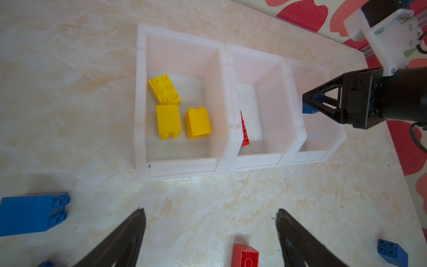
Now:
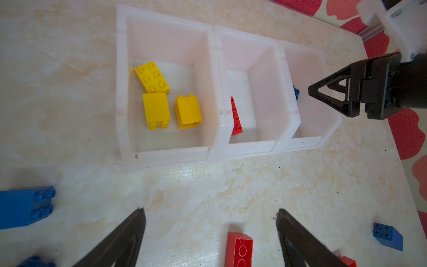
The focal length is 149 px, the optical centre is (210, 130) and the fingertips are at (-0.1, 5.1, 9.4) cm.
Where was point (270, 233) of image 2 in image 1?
[274, 246]
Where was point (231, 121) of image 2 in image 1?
[241, 135]
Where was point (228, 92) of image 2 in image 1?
[238, 105]
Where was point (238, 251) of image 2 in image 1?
[244, 264]
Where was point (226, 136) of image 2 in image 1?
[235, 149]
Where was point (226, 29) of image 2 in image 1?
[237, 46]
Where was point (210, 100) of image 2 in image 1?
[220, 113]
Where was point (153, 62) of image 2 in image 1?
[166, 75]
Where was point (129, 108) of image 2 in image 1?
[145, 119]
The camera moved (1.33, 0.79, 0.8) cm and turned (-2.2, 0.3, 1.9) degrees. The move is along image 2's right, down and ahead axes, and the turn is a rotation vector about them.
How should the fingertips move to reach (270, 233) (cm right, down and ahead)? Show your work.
Match in image 1: (274, 246)
Lens distortion: small
With the camera's turn undone = (274, 246) rotated by (2.2, -0.3, -1.9) degrees = (275, 235)
Disparity in x = 275 - 270 = 5 px, too small to triangulate
Depth ~ 26.4 cm
Right of the camera ~ 10.6 cm
Down from the camera ~ 17.0 cm
From the fingertips = (right, down, depth) - fingertips = (10.6, 17.0, 26.4) - (-0.1, 5.1, 9.4) = (10.7, 11.9, 17.0) cm
Between the fingers? no
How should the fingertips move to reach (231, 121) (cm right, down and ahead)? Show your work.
Match in image 1: (241, 135)
Lens distortion: small
With the camera's turn undone = (241, 135) rotated by (2.2, -0.3, -1.9) degrees = (240, 128)
Disparity in x = 240 - 231 = 9 px, too small to triangulate
Depth ~ 19.1 cm
Right of the camera = (x - centre x) * depth / focal length = (231 - 210) * 19.1 / 149 = 2.7 cm
Down from the camera = (y - centre y) * depth / focal length = (121 - 130) * 19.1 / 149 = -1.2 cm
From the fingertips = (right, down, depth) - fingertips = (2.7, -1.2, 19.1) - (-0.1, 5.1, 9.4) = (2.8, -6.3, 9.7) cm
Between the fingers? no
